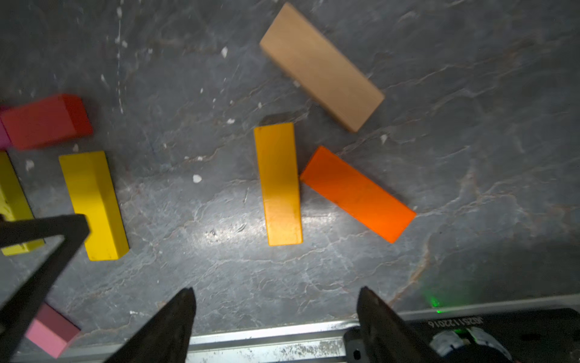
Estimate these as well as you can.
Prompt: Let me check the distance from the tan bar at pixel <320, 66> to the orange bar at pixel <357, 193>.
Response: It's about 9.0 cm.

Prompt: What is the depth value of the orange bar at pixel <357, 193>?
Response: It's about 15.7 cm away.

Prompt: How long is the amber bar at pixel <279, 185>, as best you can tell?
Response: Around 9.1 cm, longest side.

